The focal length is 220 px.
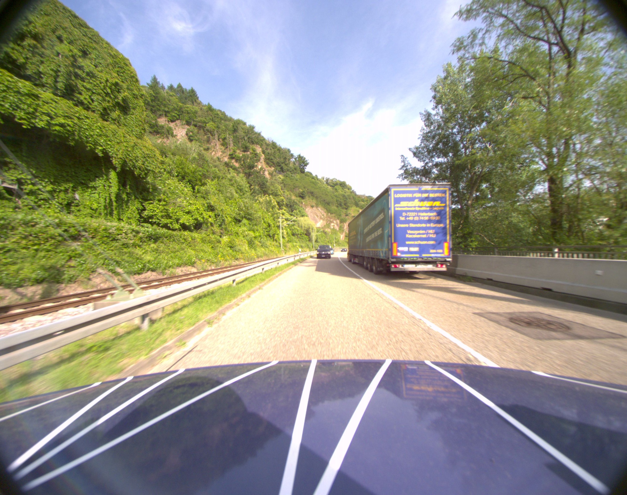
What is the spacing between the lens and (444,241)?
311 inches

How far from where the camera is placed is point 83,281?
9015 mm

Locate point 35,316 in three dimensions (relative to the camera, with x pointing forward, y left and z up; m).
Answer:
(5.20, 6.60, -1.56)

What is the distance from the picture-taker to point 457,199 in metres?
8.08

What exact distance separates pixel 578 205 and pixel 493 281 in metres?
3.42

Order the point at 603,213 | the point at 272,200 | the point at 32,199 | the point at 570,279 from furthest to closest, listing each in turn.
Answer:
the point at 272,200
the point at 32,199
the point at 603,213
the point at 570,279

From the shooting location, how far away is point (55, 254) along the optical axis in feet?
29.3

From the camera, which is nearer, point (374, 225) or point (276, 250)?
point (374, 225)

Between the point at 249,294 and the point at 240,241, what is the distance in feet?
68.6

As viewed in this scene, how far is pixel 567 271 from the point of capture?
5681 millimetres

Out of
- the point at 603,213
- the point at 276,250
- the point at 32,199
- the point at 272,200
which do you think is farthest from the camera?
the point at 272,200

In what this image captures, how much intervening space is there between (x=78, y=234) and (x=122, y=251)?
70.9 inches

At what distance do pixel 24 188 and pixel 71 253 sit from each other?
590 centimetres

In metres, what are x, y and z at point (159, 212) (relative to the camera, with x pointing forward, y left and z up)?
(18.23, 12.86, 3.11)

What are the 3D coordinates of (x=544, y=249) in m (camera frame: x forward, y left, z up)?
(8.39, -8.76, 0.02)

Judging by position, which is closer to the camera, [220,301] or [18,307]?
[220,301]

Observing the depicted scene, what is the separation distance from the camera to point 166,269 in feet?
44.2

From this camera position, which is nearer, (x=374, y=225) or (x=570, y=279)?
(x=570, y=279)

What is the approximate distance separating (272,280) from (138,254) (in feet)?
26.3

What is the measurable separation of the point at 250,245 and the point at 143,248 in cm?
1573

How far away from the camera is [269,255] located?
3262 centimetres

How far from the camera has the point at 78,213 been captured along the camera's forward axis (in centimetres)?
1366

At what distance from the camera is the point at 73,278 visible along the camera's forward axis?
879 cm
